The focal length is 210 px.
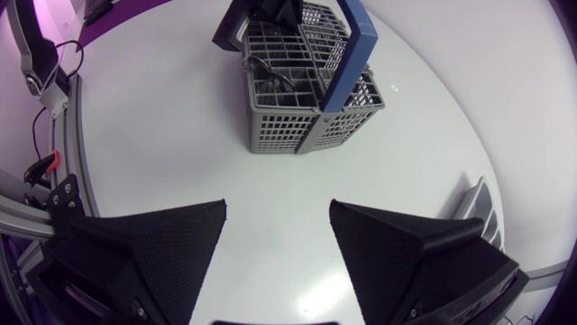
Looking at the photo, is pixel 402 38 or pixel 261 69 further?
pixel 402 38

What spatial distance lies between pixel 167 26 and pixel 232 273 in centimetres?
52.5

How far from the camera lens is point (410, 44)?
51.2cm

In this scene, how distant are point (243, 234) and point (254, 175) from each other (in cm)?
8.1

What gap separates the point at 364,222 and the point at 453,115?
59.0 centimetres

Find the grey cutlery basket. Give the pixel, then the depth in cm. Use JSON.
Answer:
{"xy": [297, 100], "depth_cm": 18.8}

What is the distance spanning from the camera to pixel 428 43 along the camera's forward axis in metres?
0.454

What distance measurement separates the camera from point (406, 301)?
1.72 inches

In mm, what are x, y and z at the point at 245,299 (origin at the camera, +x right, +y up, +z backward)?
(-44, -189, -212)

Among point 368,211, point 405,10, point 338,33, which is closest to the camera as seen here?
point 368,211

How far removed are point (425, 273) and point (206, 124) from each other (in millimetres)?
306

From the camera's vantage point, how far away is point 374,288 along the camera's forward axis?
6.2cm

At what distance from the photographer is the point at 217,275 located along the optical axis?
219 mm

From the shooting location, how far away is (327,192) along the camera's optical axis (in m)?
0.285

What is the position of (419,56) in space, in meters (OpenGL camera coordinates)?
(0.460, 0.315, -0.507)

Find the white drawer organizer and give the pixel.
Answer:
[478,203]

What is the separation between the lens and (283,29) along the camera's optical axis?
22.5cm

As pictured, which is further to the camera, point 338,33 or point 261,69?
point 338,33

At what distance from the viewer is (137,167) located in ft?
0.822
